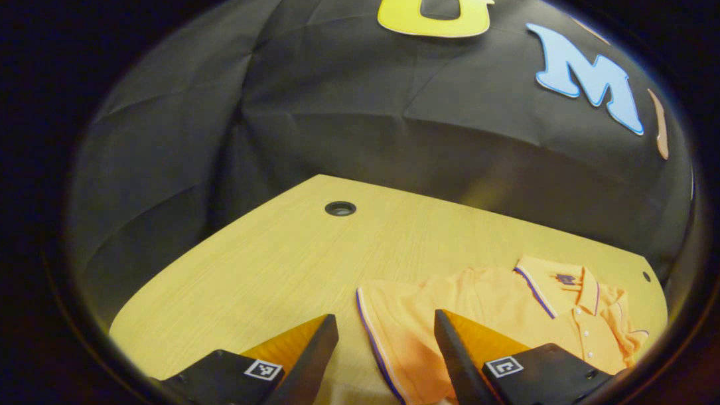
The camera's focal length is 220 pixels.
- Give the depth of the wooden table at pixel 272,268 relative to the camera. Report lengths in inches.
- About 8.8in.
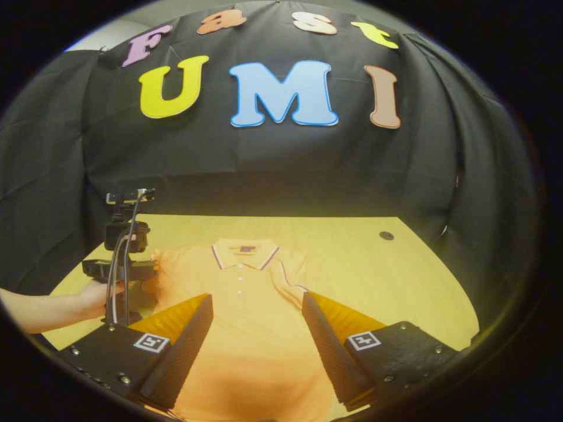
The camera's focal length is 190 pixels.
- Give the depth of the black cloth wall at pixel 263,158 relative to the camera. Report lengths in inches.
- About 23.3in.
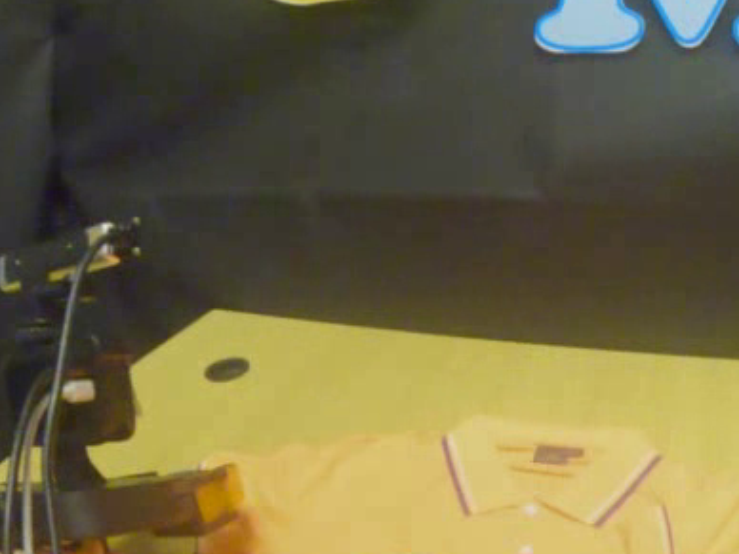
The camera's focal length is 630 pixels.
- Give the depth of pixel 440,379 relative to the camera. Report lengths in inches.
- About 23.2in.
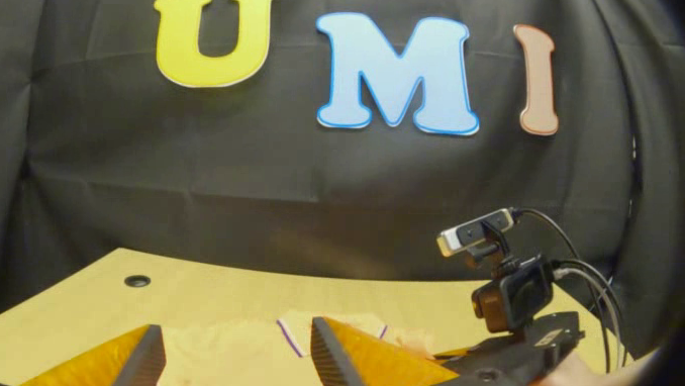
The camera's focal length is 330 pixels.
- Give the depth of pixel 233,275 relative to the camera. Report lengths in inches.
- About 26.0in.
